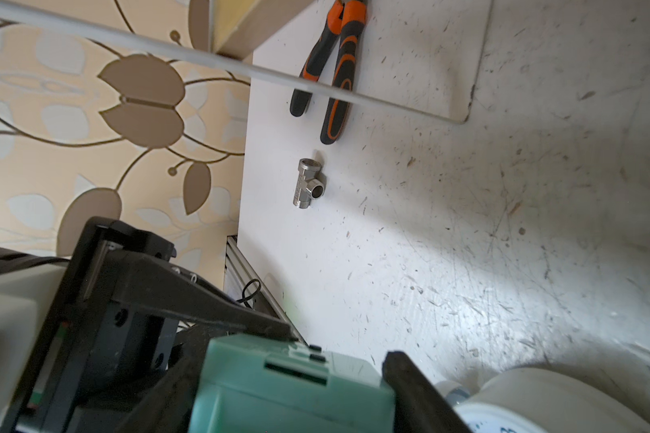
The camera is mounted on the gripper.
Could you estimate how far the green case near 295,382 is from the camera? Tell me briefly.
Roughly 7 cm from the viewpoint.
